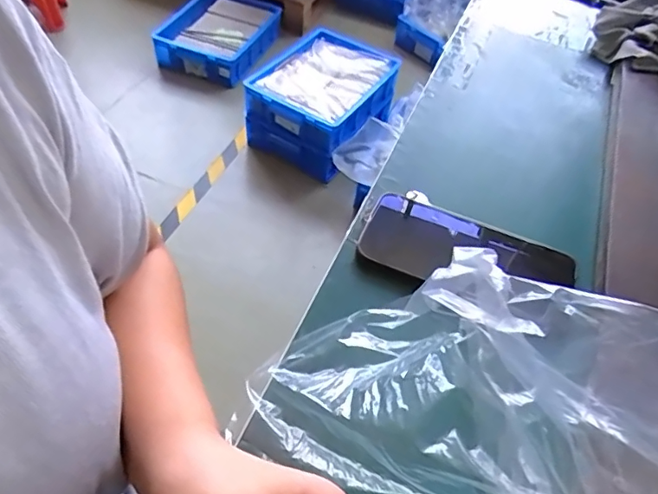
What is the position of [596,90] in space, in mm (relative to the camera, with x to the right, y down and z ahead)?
(295, -173, 580)

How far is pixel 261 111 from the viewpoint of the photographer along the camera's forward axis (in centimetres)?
151.4

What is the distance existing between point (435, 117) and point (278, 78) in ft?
3.623

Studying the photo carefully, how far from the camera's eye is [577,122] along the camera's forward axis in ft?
1.767

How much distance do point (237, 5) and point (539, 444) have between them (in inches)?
80.77

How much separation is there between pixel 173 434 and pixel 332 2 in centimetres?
227.8

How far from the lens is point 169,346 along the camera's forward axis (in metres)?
0.321

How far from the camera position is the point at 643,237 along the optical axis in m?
0.437

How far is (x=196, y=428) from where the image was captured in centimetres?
26.4

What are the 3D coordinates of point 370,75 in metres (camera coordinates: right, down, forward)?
(0.126, -0.511, 1.570)

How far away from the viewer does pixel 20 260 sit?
21.2cm

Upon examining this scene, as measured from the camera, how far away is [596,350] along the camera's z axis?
0.242 metres

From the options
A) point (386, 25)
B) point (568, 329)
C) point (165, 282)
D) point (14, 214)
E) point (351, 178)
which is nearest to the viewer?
point (14, 214)

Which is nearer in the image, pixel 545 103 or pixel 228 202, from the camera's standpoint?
pixel 545 103

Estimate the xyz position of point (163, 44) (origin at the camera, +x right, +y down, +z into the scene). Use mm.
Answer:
(-580, -708, 1837)

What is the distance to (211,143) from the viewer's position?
1.694 m

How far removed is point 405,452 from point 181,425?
112 millimetres

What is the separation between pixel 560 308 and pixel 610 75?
0.495 m

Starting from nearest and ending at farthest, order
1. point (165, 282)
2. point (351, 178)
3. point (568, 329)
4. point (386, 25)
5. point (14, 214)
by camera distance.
point (14, 214)
point (568, 329)
point (165, 282)
point (351, 178)
point (386, 25)

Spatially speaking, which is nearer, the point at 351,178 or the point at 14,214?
the point at 14,214

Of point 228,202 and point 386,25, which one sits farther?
point 386,25

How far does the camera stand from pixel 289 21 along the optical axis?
6.836 ft

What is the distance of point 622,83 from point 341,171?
91.4 cm
